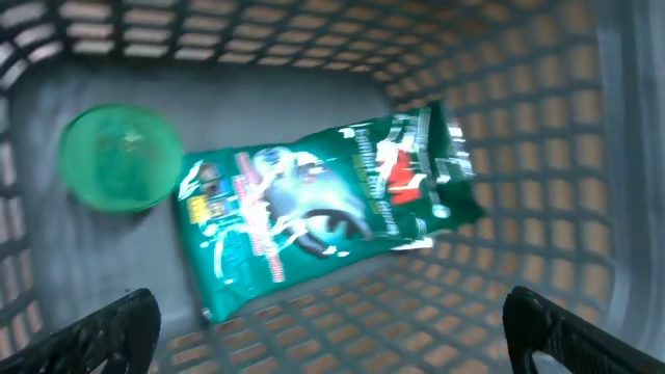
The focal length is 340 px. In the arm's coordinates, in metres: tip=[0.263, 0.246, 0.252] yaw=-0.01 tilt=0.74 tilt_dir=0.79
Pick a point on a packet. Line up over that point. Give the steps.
Packet: pixel (322, 208)
Spot straight below the gripper: (193, 239)
Error right in the image ≈ 0.111 m
Error up in the image ≈ 0.026 m
Image right, in the arm's axes = (cos(yaw), sin(yaw)) = (cos(-0.01), sin(-0.01)) = (1.000, -0.010)
Image up, in the arm's axes = (-sin(yaw), cos(yaw)) = (0.010, 1.000)
Move = error right × image right + error up × image up = 0.111 × (1.000, -0.010) + 0.026 × (0.010, 1.000) = (0.111, 0.025) m
Target = tip + move = (0.263, 0.246) + (0.111, 0.025) = (0.374, 0.271) m
Distance to move = √(0.111² + 0.025²) = 0.114 m
Already lined up (within 0.02 m)? 0.114 ≥ 0.02, so no
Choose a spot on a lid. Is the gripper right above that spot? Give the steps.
Lid: pixel (116, 159)
Spot straight below the gripper: (193, 239)
Error right in the image ≈ -0.054 m
Error up in the image ≈ 0.055 m
Image right, in the arm's axes = (cos(yaw), sin(yaw)) = (cos(-0.01), sin(-0.01)) = (1.000, -0.010)
Image up, in the arm's axes = (-sin(yaw), cos(yaw)) = (0.010, 1.000)
Move = error right × image right + error up × image up = -0.054 × (1.000, -0.010) + 0.055 × (0.010, 1.000) = (-0.053, 0.056) m
Target = tip + move = (0.263, 0.246) + (-0.053, 0.056) = (0.210, 0.302) m
Distance to move = √((-0.053)² + 0.056²) = 0.077 m
Lined up (within 0.02 m)? 0.077 ≥ 0.02, so no
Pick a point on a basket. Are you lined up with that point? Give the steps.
Basket: pixel (520, 135)
Spot straight below the gripper: (193, 239)
Error right in the image ≈ 0.250 m
Error up in the image ≈ 0.094 m
Image right, in the arm's axes = (cos(yaw), sin(yaw)) = (cos(-0.01), sin(-0.01)) = (1.000, -0.010)
Image up, in the arm's axes = (-sin(yaw), cos(yaw)) = (0.010, 1.000)
Move = error right × image right + error up × image up = 0.250 × (1.000, -0.010) + 0.094 × (0.010, 1.000) = (0.251, 0.091) m
Target = tip + move = (0.263, 0.246) + (0.251, 0.091) = (0.514, 0.337) m
Distance to move = √(0.251² + 0.091²) = 0.267 m
Lined up (within 0.02 m)? 0.267 ≥ 0.02, so no
